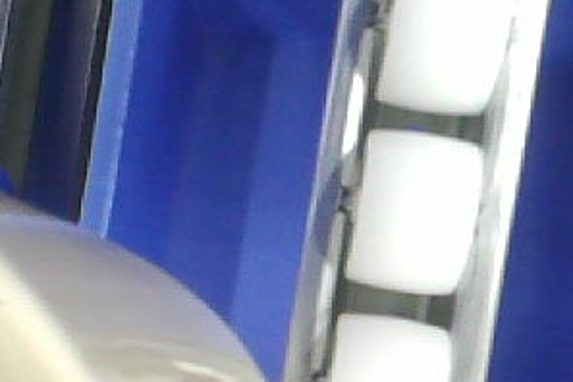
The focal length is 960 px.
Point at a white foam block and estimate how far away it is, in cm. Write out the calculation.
Position in the image: (452, 16)
Edge pixels: (391, 20), (509, 41)
Size in the image = sqrt((509 - 391)^2 + (41 - 20)^2) = 120 px
Actual size ≈ 2.3 cm
Depth = focal length * actual size / size in the image = 960 * 2.3 / 120 = 18.4 cm
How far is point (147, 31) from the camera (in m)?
0.553
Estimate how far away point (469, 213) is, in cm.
18.1
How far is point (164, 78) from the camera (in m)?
0.605
